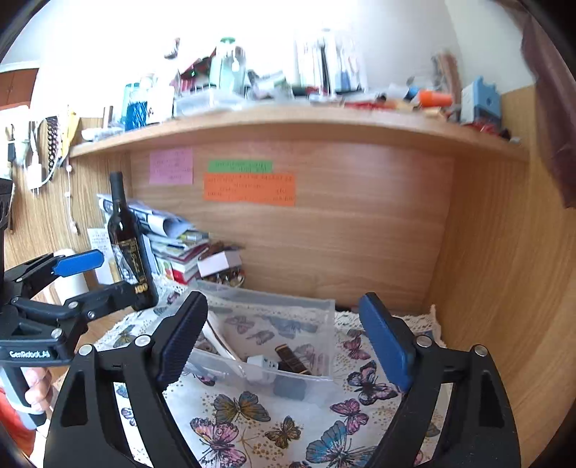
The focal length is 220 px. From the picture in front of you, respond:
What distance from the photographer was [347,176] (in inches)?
15.45

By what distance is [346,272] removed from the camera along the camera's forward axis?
1.494 feet

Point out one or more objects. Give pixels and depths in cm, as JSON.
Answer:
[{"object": "dark block", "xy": [289, 386], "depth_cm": 22.8}]

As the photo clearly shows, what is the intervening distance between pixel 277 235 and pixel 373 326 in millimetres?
382

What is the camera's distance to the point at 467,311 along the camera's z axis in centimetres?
23.8

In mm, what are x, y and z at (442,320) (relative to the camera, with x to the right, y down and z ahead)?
(293, 150, 308)

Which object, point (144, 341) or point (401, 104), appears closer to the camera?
point (144, 341)

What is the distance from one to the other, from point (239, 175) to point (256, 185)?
1.64 inches

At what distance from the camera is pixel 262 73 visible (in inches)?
14.50

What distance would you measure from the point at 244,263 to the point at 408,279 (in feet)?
1.225

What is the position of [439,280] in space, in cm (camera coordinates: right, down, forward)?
(31.6, 8.4, 36.1)

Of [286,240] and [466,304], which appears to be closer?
[466,304]

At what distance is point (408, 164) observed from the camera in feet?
1.152

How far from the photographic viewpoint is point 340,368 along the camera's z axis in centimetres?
29.6

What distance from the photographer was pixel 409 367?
0.059m

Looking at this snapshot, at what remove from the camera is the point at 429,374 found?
0.050m

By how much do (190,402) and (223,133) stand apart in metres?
0.373

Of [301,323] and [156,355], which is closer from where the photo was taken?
[156,355]
